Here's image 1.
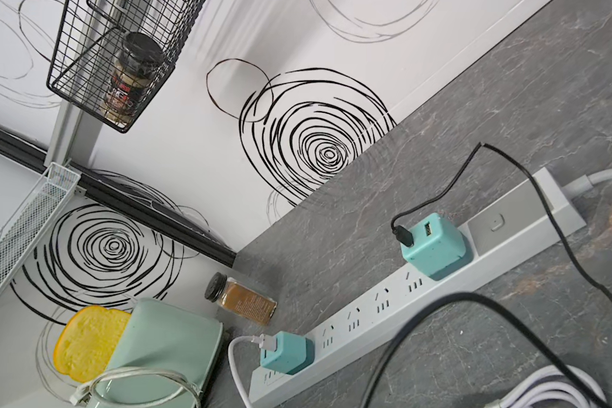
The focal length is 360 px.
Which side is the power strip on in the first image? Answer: Right
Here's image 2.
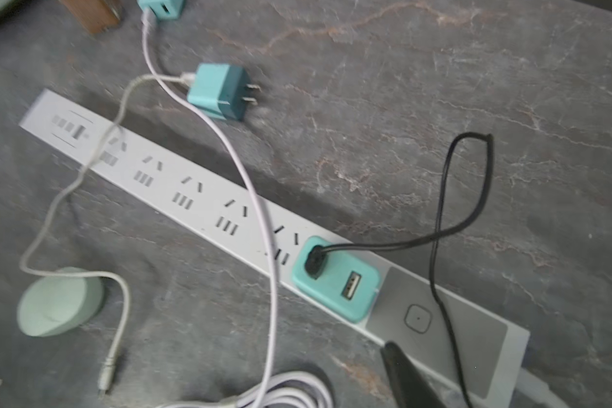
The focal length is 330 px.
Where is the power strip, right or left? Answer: Left
